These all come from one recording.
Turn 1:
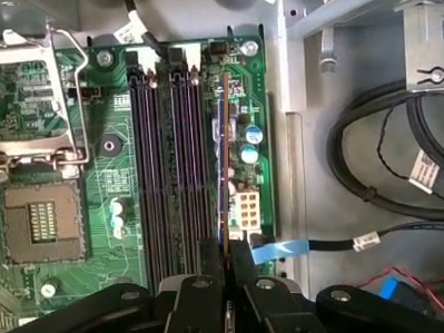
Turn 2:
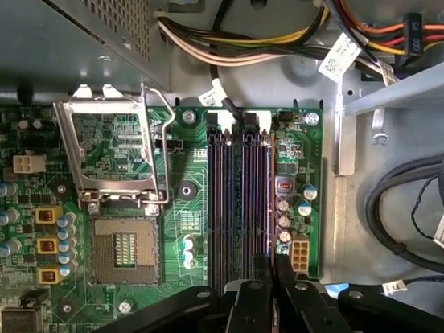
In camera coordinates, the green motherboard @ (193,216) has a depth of 19.2 centimeters.
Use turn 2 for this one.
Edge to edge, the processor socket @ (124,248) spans 4.0 centimeters.
